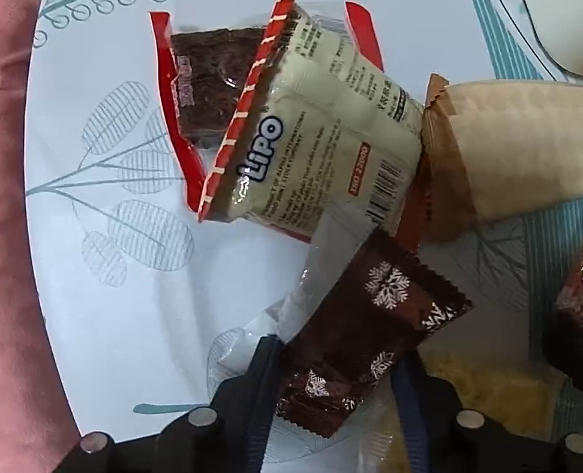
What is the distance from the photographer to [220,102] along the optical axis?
0.106m

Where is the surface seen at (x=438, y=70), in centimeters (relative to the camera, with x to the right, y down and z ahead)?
(5.9, -7.1, 13.5)

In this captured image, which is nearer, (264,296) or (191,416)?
(191,416)

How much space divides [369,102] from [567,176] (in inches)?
3.89

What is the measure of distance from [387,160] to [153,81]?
0.303 feet

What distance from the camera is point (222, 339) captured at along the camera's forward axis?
5.07 inches

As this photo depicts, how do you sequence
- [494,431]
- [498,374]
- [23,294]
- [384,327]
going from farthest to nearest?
1. [23,294]
2. [498,374]
3. [384,327]
4. [494,431]

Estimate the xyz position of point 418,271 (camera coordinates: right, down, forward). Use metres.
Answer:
(0.033, 0.009, 0.093)

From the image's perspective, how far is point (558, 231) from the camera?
14.0cm

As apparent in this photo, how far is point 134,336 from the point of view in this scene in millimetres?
126

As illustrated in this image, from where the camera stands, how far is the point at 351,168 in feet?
0.347

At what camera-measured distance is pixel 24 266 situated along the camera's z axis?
27.8cm

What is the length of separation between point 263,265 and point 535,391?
120 mm

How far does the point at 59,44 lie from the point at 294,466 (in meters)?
0.206

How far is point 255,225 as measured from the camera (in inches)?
5.10

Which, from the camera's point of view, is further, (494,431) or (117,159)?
(117,159)

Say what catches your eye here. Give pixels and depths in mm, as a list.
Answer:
- dark brown snowflake snack packet (368, 330): 99 mm
- white Lipo biscuit pack (315, 131): 96 mm
- red-edged dark cake packet (207, 84): 106 mm

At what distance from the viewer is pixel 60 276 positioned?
0.124 m
